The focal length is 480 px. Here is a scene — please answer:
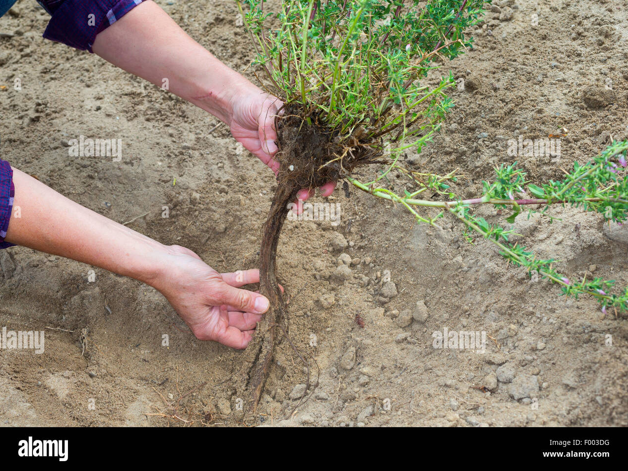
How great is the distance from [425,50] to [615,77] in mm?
1098

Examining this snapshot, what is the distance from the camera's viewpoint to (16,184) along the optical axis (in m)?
1.98

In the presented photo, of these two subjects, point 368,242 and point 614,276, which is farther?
point 368,242

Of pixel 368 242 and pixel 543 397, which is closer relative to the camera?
pixel 543 397

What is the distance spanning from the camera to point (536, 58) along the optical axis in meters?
2.62

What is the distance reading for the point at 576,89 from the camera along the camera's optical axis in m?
2.42

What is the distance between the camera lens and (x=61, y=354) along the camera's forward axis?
229 centimetres

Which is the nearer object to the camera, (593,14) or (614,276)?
(614,276)

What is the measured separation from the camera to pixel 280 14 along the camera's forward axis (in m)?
1.74

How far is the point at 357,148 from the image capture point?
1937mm

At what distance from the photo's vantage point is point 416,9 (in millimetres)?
3057

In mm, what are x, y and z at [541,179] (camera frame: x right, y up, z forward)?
(1086, 267, 2270)

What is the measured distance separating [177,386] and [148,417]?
195 mm

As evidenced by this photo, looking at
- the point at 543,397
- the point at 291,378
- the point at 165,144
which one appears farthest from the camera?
the point at 165,144

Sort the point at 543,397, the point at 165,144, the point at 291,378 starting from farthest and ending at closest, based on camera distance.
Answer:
the point at 165,144, the point at 291,378, the point at 543,397

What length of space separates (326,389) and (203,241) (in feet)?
3.77

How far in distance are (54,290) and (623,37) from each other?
10.7 ft

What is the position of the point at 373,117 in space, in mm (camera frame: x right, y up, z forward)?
(241, 483, 1941)

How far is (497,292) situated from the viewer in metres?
2.07

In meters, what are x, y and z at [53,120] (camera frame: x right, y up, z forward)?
(-1.74, 0.77, 3.18)

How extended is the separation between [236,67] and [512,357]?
2.53 metres

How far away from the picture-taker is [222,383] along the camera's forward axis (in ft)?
7.57

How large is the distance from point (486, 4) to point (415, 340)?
207cm
